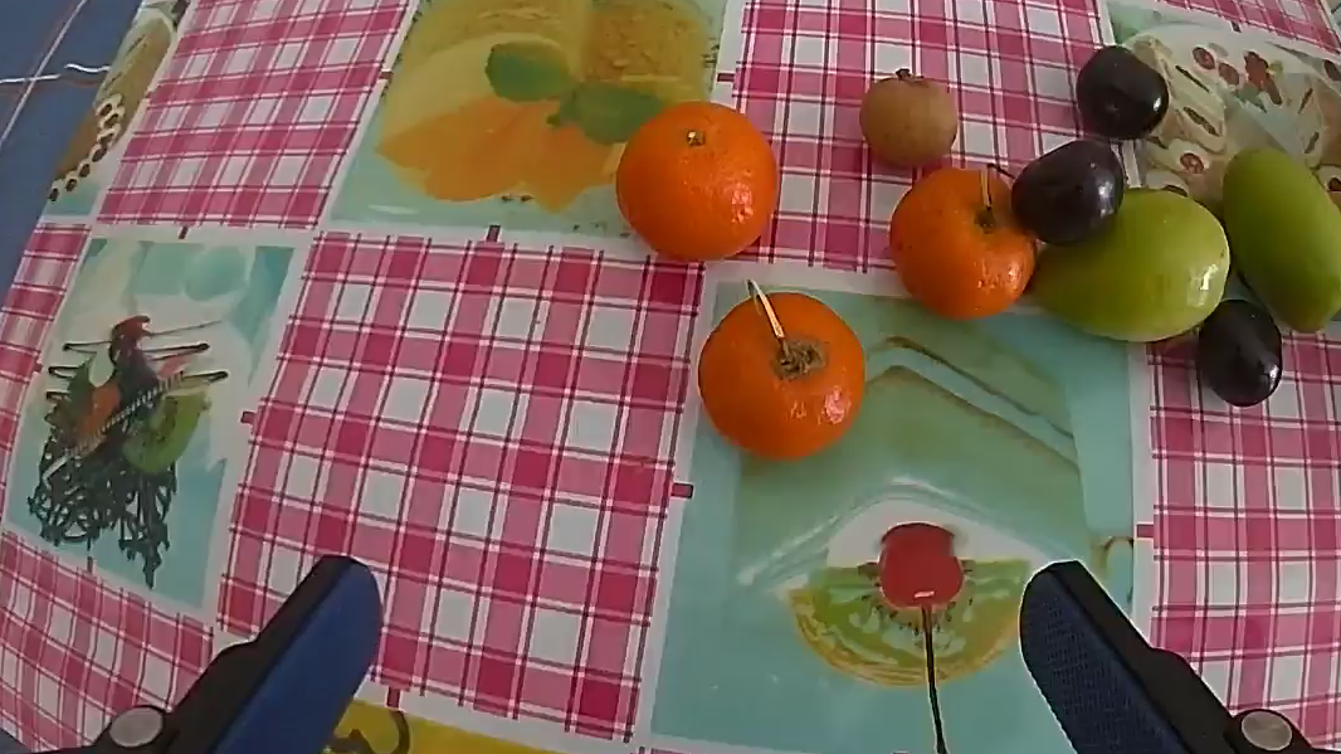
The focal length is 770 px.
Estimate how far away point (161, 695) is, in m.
0.172
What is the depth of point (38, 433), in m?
0.206
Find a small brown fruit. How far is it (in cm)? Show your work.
Location: (908, 120)
Endpoints: (860, 107), (956, 139)
Size in the image = √((956 - 860)² + (139 - 107)²) = 101 px
True size ≈ 2.7 cm
Depth = focal length × true size / size in the image = 770 × 2.7 / 101 = 20.6 cm
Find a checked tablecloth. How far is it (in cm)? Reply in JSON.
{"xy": [481, 407], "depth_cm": 19.6}
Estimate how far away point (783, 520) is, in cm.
17.9
